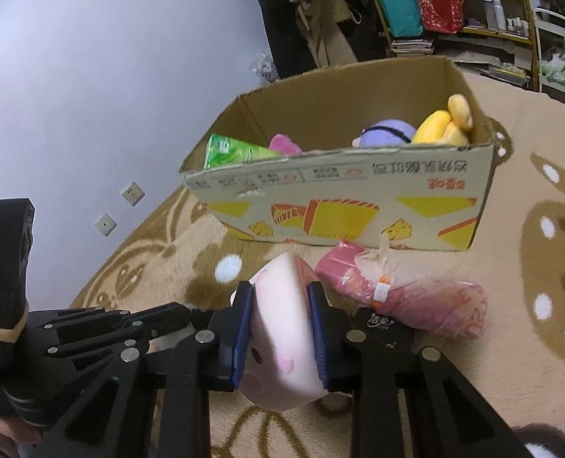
[request] quick check: the point at 265,186 or the point at 352,374 closer to cam? Answer in a sentence.
[reply] That would be the point at 352,374.
[request] is the point at 380,199 more distant from the lens than the point at 260,297
[reply] Yep.
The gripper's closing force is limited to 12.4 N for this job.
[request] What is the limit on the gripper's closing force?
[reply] The closing force is limited to 12.4 N.
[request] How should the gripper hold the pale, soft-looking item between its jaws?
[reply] Gently, without squeezing too hard
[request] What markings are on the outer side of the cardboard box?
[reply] Yellow and red printed shapes and lettering
[request] Is the green pack located at 236,151 nearer to the camera than the plastic bag located at 415,301, or the other way round? Answer in a sentence.
[reply] The nearer one is the plastic bag.
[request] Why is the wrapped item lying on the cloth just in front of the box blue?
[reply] The wrapped item in front of the box is pink, not blue.
